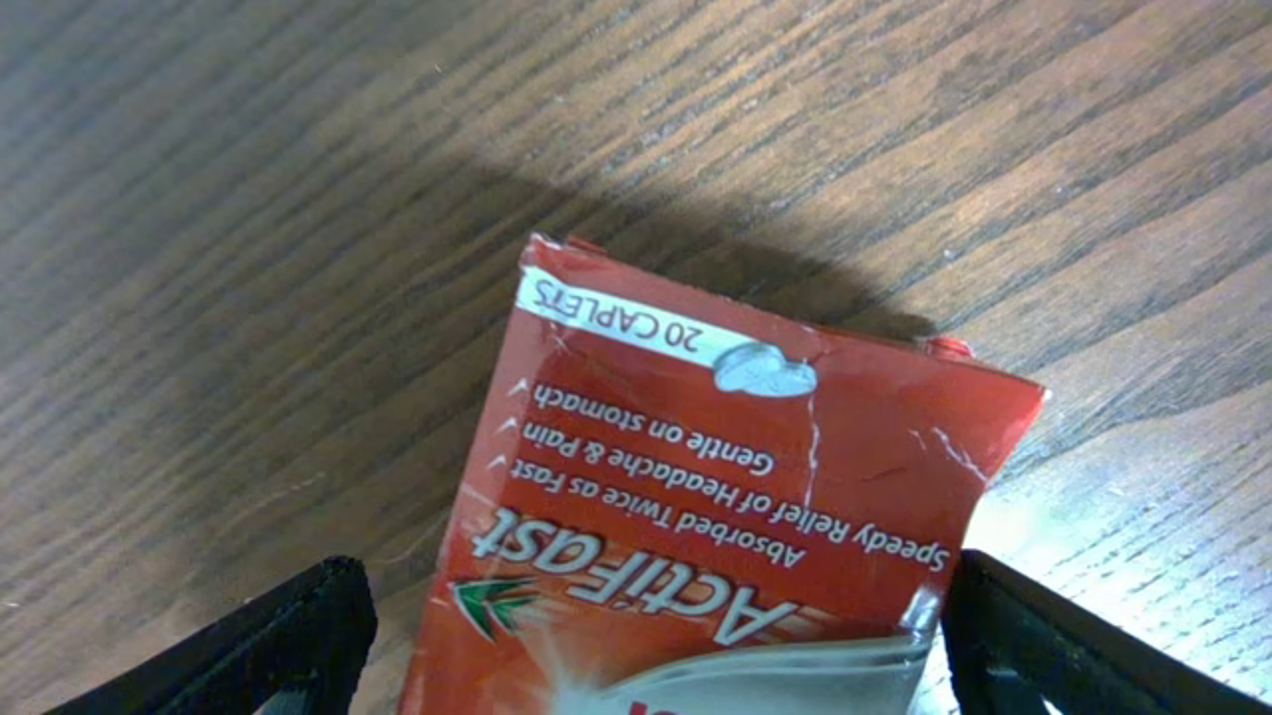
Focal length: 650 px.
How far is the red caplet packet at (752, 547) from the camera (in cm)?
8.4
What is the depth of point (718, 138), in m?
0.116
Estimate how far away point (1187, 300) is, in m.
0.113
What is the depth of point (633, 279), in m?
0.084
